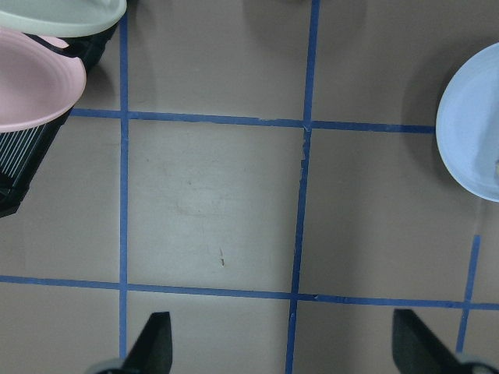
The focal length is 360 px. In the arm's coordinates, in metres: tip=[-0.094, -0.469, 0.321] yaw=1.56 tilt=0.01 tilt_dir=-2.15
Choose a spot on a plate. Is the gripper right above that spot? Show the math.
Plate: at (468, 108)
Going straight down, the gripper lands at: (263, 203)
Gap right in the picture ≈ 0.266 m
Gap up in the picture ≈ 0.120 m
Picture right, in the arm's axes = (cos(yaw), sin(yaw)) = (cos(1.56), sin(1.56)) = (0.011, 1.000)
Picture up, in the arm's axes = (-sin(yaw), cos(yaw)) = (-1.000, 0.011)
Move = gap right · picture right + gap up · picture up = 0.266 · (0.011, 1.000) + 0.120 · (-1.000, 0.011) = (-0.117, 0.267) m
New position = tip + move = (-0.094, -0.469) + (-0.117, 0.267) = (-0.211, -0.202) m
Distance to move = √((-0.117)² + 0.267²) = 0.292 m
Lined up (within 0.02 m)? 0.292 ≥ 0.02, so no
